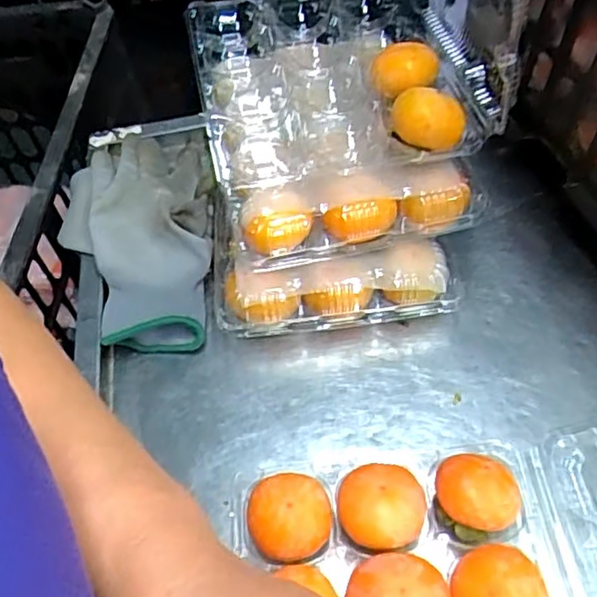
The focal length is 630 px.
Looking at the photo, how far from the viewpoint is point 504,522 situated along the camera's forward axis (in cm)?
34.2

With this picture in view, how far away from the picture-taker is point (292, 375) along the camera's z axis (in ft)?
1.485

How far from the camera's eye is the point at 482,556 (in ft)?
1.081

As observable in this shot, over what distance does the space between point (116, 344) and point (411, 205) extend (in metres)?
0.231

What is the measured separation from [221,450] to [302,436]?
0.176ft

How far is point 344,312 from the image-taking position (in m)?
0.439

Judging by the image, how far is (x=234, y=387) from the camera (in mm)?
445

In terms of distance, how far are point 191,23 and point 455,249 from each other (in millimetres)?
275

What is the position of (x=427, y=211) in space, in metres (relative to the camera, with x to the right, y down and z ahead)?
(0.085, -0.058, 0.418)

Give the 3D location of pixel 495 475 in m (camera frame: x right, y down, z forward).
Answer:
(0.109, 0.098, 0.350)

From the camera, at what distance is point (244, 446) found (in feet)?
1.363

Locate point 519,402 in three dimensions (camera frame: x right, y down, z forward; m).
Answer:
(0.146, 0.069, 0.418)

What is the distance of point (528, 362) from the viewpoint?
436 millimetres

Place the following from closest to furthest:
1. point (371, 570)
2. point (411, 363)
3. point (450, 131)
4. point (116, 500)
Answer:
point (116, 500)
point (371, 570)
point (450, 131)
point (411, 363)

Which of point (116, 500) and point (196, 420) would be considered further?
point (196, 420)

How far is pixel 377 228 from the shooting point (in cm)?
41.6

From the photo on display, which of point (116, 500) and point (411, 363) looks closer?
point (116, 500)

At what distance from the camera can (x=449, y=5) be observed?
1.606 feet

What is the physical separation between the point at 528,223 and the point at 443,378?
16.3cm

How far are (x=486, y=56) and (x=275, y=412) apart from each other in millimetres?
277

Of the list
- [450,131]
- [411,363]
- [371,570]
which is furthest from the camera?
[411,363]

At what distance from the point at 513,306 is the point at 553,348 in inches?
1.64

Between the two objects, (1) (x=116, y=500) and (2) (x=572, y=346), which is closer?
(1) (x=116, y=500)
